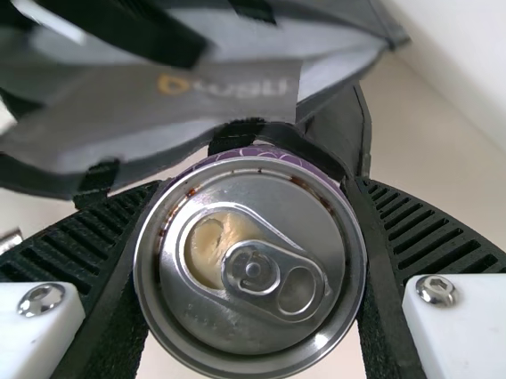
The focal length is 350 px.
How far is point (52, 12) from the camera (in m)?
0.177
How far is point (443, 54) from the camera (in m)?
0.436
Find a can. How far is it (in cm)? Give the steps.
Position in the image: (250, 267)
Edges: (139, 299), (360, 232)
Size in pixels = sqrt((360 - 139)^2 + (299 - 232)^2) = 231 px
Actual size ≈ 5.5 cm
Distance from the camera = focal length * actual size / size in pixels = 350 * 5.5 / 231 = 8.3 cm
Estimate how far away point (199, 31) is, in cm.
23.0
